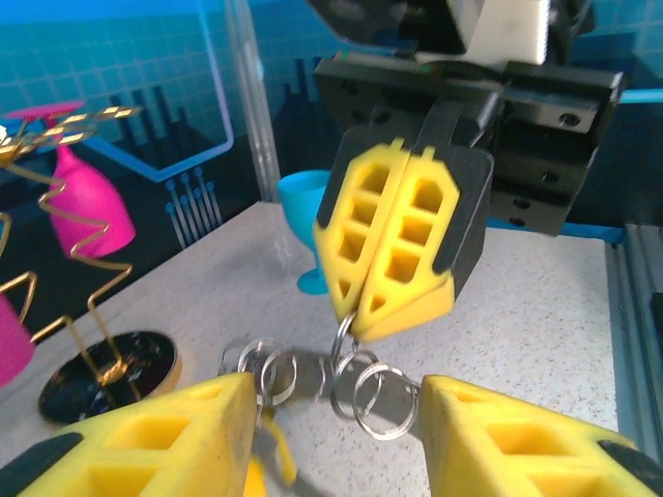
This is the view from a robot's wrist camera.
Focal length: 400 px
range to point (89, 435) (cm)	6.4
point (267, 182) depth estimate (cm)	97.2
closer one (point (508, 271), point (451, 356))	point (451, 356)
